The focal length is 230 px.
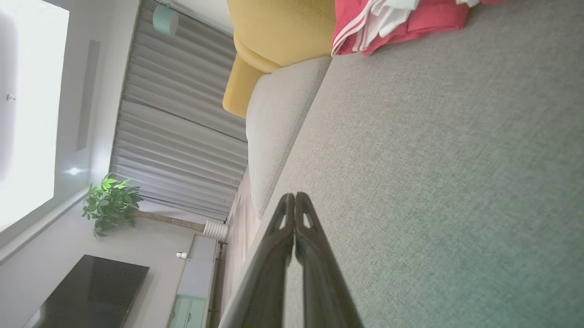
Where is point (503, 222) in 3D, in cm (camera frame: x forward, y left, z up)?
(10.8, -10.4, -2.0)

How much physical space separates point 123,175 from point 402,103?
4521 mm

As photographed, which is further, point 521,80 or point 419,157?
point 419,157

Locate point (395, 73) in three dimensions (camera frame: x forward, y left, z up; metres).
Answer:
(0.205, -0.095, 0.101)

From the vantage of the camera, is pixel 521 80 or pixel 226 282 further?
pixel 226 282

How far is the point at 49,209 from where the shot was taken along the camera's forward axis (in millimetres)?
2860

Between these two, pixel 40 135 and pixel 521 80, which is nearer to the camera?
pixel 521 80

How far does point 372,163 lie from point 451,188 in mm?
70

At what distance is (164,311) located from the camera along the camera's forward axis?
2.338 metres

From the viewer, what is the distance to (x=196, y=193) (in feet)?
13.181

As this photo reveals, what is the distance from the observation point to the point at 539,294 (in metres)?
0.090

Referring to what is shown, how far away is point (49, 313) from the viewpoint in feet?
6.128

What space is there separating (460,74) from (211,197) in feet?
14.040

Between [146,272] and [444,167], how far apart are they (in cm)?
325.4

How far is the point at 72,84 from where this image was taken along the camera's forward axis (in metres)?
2.617

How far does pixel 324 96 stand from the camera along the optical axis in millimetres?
361

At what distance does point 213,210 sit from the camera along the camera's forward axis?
4.217 metres

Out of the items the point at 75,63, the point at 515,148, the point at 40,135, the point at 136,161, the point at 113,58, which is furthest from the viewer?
the point at 136,161

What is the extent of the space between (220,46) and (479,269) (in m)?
3.909

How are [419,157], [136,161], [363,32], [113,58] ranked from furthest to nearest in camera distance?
1. [136,161]
2. [113,58]
3. [363,32]
4. [419,157]

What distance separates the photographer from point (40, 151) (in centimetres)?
225.4

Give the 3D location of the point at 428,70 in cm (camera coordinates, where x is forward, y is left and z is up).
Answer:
(17.1, -10.5, 8.7)

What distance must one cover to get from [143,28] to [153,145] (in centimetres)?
164.9
